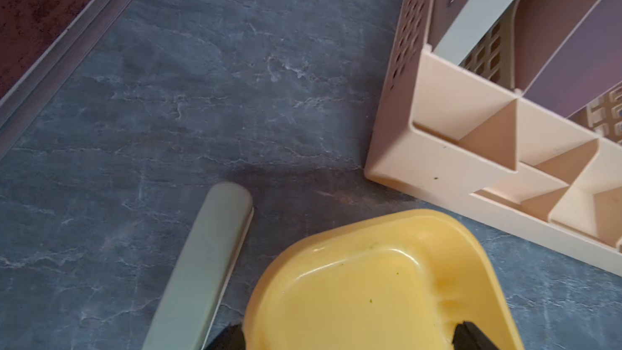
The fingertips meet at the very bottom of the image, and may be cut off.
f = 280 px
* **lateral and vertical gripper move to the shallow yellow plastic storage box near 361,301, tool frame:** 10 mm right, 96 mm down
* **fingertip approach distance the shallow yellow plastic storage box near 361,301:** 98 mm
